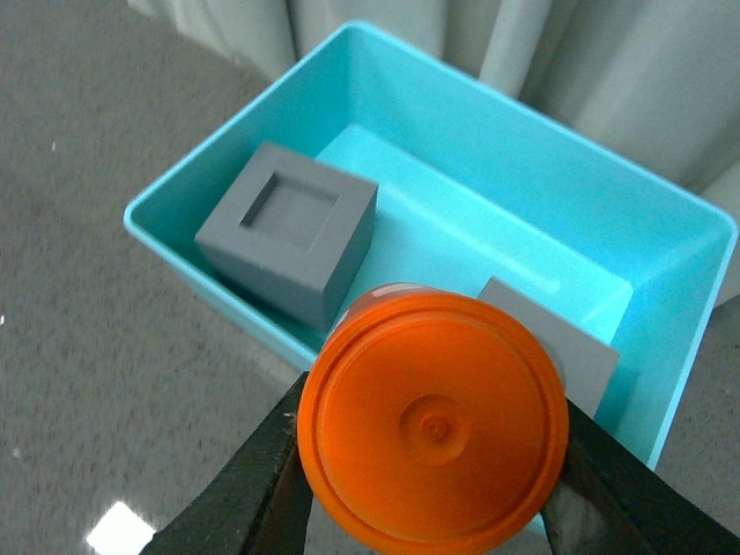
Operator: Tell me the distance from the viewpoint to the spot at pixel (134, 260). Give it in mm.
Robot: approx. 364 millimeters
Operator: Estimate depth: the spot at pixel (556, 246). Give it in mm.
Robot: approx. 389 millimeters
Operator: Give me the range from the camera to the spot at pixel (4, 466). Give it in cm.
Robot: approx. 29.6 centimeters
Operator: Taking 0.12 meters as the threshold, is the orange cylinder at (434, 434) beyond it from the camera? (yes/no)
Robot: no
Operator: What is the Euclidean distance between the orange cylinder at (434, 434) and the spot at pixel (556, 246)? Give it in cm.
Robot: approx. 35.2 centimeters
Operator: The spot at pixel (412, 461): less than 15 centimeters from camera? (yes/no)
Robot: yes
